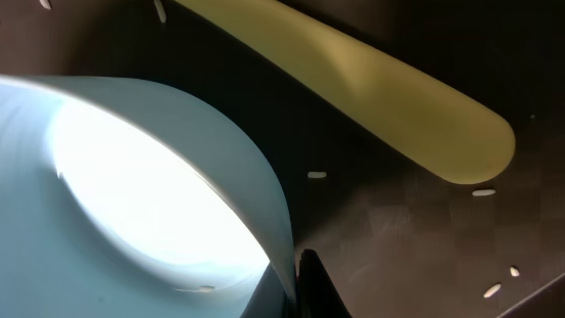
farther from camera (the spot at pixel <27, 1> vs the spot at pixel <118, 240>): The spot at pixel <118, 240>
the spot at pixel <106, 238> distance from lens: 13.5 cm
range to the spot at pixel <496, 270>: 11.1 cm
